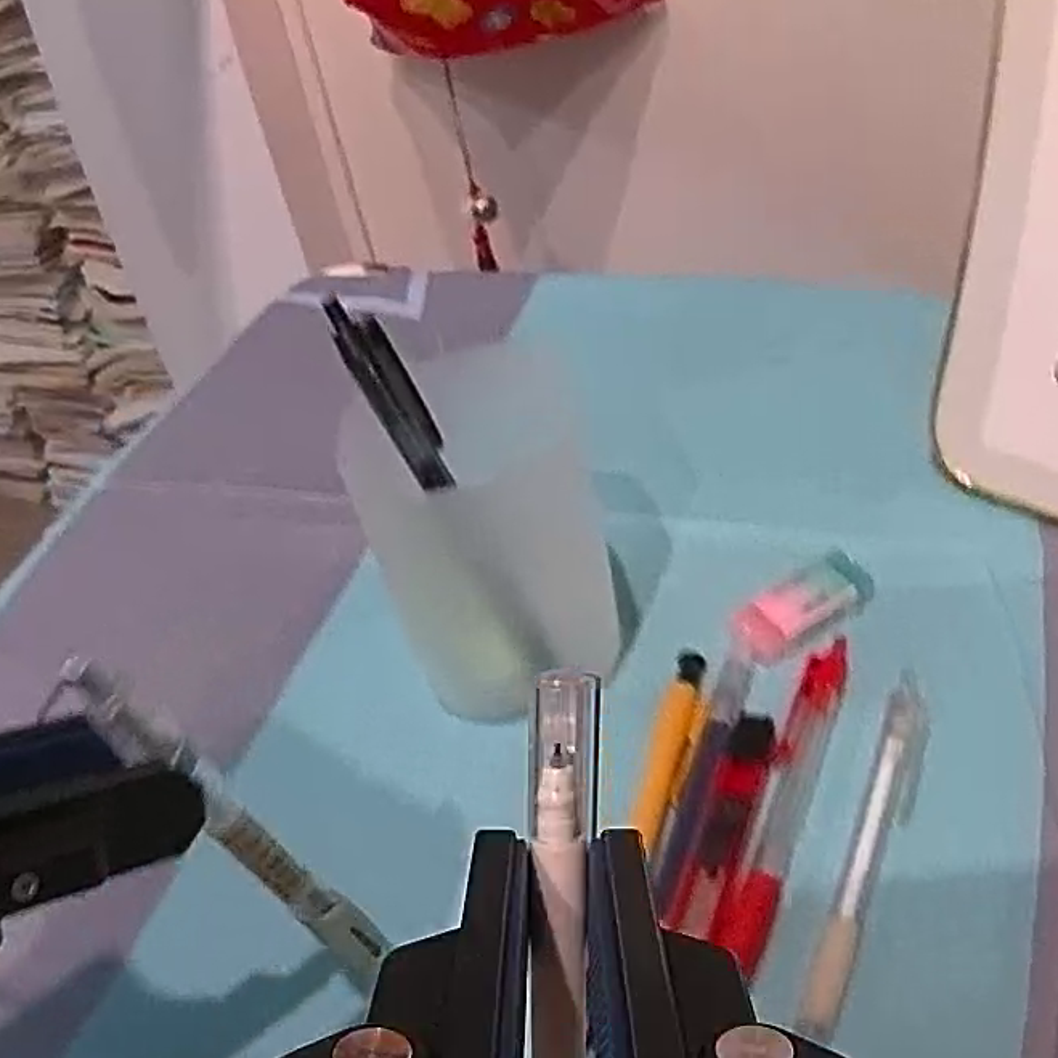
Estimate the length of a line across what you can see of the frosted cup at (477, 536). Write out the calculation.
Physical span ~ 6.2 cm
Endpoints: (377, 561), (597, 507)
Span in pixels = sqrt((597 - 377)**2 + (561 - 507)**2) = 227 px
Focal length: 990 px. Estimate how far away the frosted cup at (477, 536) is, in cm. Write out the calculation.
Depth = focal length * physical span / span in pixels = 990 * 6.2 / 227 = 27.0 cm
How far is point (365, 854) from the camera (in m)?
0.285
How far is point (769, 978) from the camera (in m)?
0.237
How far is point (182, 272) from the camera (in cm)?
82.3
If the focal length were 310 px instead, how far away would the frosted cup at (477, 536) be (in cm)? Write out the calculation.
Depth = focal length * physical span / span in pixels = 310 * 6.2 / 227 = 8.5 cm
